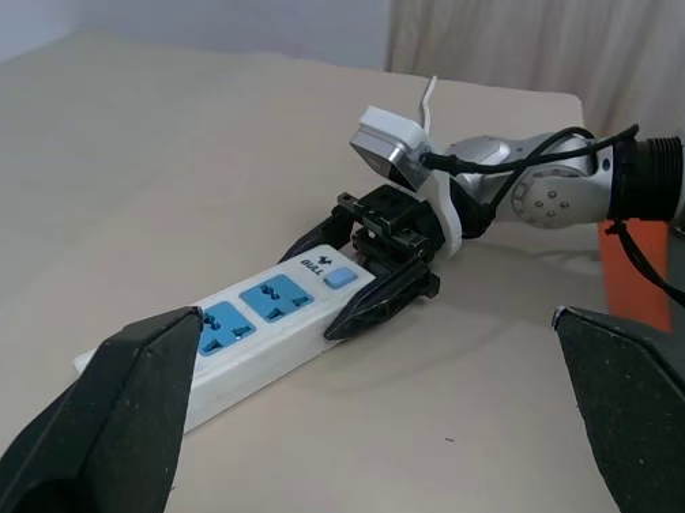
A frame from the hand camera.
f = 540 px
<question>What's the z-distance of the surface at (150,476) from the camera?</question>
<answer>Around 7.4 cm</answer>
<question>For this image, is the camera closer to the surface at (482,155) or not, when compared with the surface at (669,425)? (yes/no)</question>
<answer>No</answer>
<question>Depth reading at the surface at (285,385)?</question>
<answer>Around 30.4 cm</answer>
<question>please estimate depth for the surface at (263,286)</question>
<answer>Around 33.5 cm</answer>
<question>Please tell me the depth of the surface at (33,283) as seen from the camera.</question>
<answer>Around 36.8 cm</answer>
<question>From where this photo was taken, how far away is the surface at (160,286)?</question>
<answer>Around 37.3 cm</answer>
